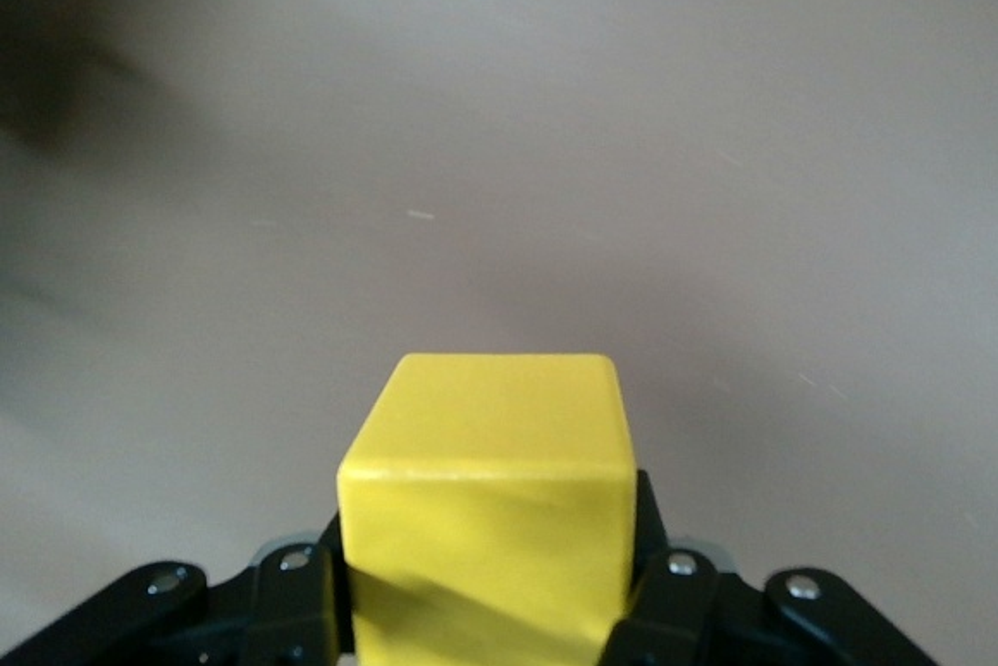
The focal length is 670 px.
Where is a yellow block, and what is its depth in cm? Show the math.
Position in the image: (487, 474)
Edges: (341, 513), (634, 513)
Span in pixels = 634 - 341 = 293 px
Physical span ≈ 5.0 cm
Depth = focal length * physical span / span in pixels = 670 * 5.0 / 293 = 11.4 cm
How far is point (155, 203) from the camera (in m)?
0.427
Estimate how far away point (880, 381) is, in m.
0.422
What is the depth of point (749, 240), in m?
0.408
